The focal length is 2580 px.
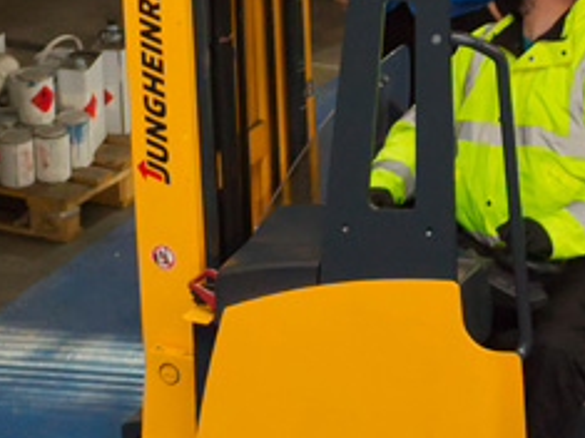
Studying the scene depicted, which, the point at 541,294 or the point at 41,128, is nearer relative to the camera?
the point at 541,294

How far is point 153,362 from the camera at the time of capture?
6.75 m

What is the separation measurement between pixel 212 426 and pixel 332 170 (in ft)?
2.46

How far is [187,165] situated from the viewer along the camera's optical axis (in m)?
6.47

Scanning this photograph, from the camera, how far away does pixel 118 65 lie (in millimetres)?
10081

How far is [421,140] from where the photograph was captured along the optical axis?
18.7 feet

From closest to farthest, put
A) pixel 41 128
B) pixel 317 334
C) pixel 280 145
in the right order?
pixel 317 334
pixel 280 145
pixel 41 128

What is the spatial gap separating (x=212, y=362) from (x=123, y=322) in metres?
2.82

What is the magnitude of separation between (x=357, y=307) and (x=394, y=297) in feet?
0.32

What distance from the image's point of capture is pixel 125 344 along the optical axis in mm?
8757

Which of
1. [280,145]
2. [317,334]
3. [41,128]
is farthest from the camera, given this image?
[41,128]

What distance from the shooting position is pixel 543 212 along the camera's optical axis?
6246mm

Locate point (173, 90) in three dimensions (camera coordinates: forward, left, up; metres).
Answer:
(6.42, 0.30, 0.32)

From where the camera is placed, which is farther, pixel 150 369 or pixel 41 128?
pixel 41 128

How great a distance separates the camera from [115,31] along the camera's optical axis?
33.8 feet

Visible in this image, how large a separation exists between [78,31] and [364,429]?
5575 millimetres

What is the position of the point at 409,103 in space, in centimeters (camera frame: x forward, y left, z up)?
(659, -30, 29)

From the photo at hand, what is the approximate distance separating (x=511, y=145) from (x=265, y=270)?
669 millimetres

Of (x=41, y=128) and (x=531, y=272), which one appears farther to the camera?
(x=41, y=128)

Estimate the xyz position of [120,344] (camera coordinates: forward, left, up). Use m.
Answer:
(8.76, 0.58, -0.43)

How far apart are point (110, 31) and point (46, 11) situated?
53.9 inches

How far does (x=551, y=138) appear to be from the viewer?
6.18m

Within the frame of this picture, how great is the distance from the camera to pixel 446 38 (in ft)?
18.3
